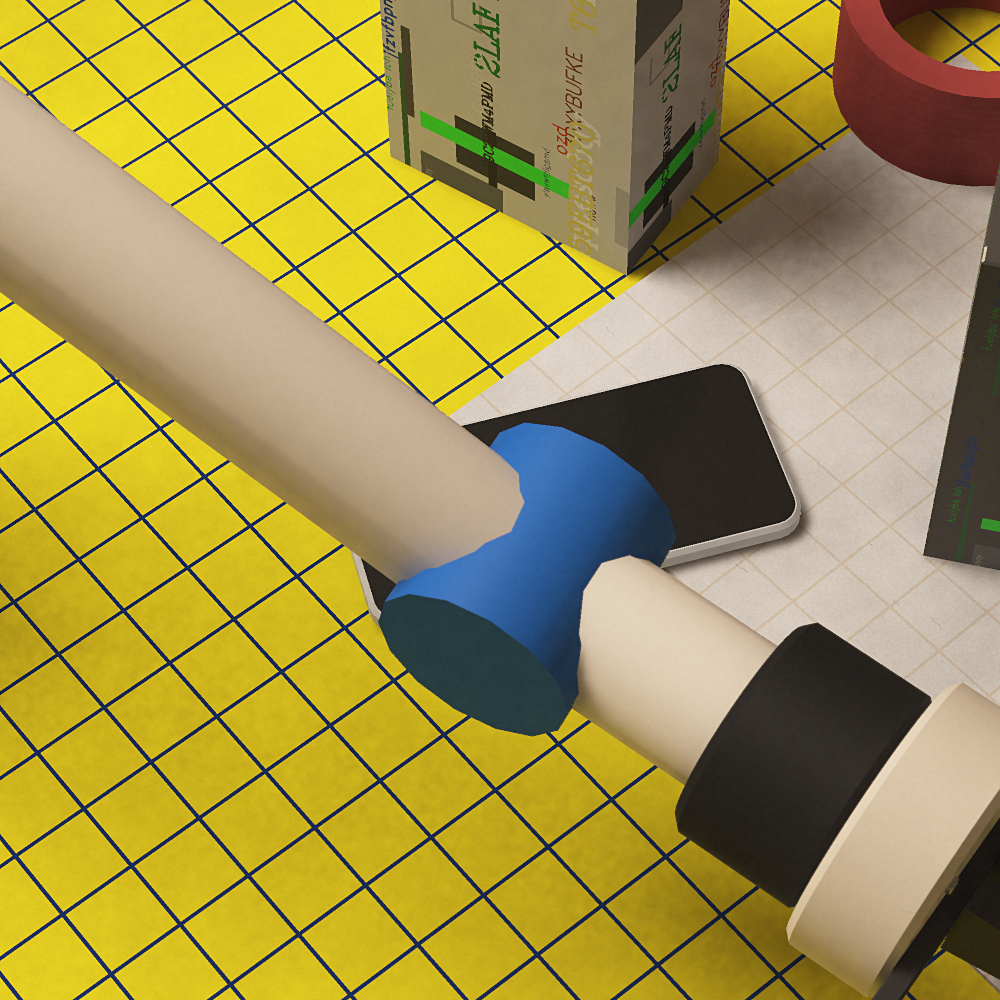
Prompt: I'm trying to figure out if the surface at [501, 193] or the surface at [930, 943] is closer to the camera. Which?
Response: the surface at [930, 943]

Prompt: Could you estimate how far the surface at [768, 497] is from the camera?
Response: about 97.1 cm

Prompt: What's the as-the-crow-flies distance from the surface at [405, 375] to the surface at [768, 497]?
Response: about 13.7 cm

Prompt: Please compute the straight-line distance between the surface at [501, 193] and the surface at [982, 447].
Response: about 22.4 cm

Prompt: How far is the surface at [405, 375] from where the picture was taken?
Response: about 101.4 cm

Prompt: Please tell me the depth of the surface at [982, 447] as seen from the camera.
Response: about 90.9 cm

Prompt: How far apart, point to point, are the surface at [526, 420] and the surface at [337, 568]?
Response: about 8.3 cm

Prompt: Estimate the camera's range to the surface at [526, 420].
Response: about 99.0 cm

